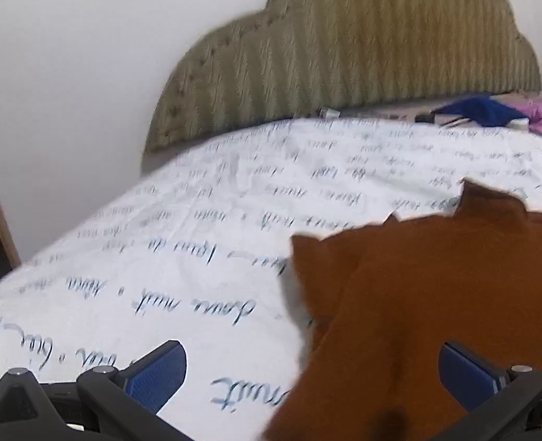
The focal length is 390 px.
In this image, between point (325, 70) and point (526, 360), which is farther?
point (325, 70)

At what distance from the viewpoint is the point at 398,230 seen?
13.33 inches

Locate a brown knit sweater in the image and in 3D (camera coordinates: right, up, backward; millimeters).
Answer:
(501,300), at (156, -53, -230)

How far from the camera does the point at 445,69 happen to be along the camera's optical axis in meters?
1.378

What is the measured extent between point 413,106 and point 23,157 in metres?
1.235

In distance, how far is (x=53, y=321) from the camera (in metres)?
0.259

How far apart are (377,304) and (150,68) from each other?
90.8 centimetres

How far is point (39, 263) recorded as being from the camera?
14.26 inches

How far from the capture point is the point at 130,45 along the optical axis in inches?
34.74

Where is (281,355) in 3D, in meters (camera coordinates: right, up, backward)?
(0.006, -0.082, -0.229)

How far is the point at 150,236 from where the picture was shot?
0.359 m

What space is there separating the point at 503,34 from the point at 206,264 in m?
1.923

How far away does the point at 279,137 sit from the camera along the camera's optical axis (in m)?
0.636

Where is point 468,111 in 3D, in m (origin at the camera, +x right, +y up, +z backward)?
(0.571, 0.333, -1.019)

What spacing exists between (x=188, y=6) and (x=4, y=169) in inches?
24.43

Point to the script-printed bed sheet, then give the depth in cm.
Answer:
(213, 227), 37.1 cm

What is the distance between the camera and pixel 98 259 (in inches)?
12.91

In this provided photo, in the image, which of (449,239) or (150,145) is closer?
(449,239)

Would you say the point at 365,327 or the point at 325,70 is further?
the point at 325,70
